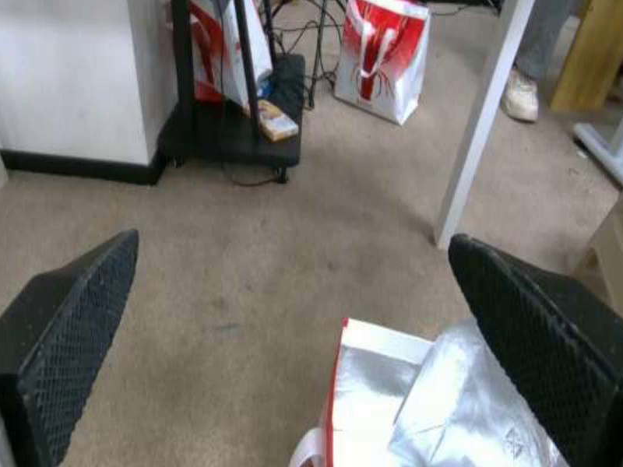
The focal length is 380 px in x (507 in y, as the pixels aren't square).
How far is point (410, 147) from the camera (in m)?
1.291
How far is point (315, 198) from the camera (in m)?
1.079
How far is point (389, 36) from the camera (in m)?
1.282
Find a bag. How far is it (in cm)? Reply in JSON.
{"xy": [387, 28], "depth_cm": 128.2}
